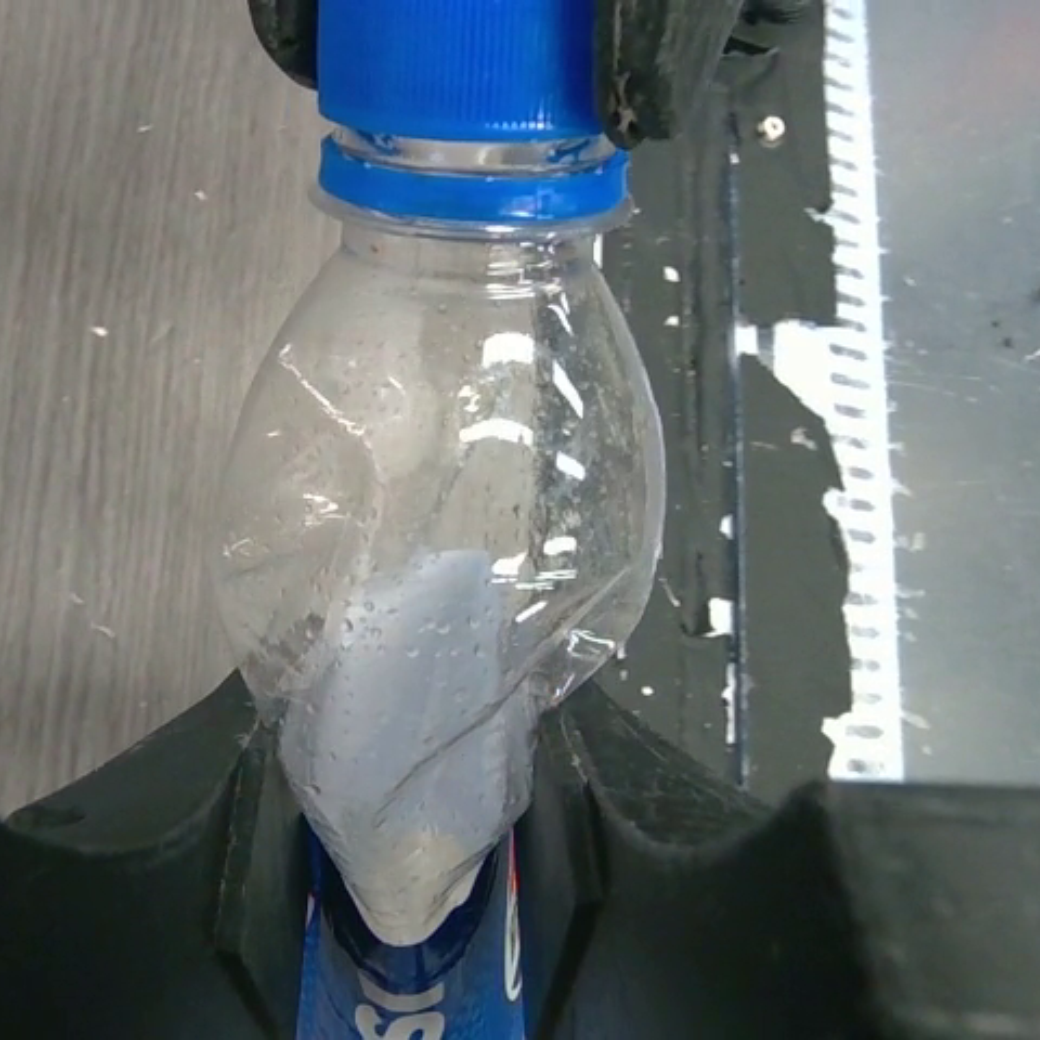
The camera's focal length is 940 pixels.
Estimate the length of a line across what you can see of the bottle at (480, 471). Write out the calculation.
Actual size ≈ 4.6 cm
Endpoints: (232, 446), (663, 491)
Size in pixels = √((663 − 232)² + (491 − 446)²) = 433 px
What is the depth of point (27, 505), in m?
0.230
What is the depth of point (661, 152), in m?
0.319
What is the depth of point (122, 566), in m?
0.235
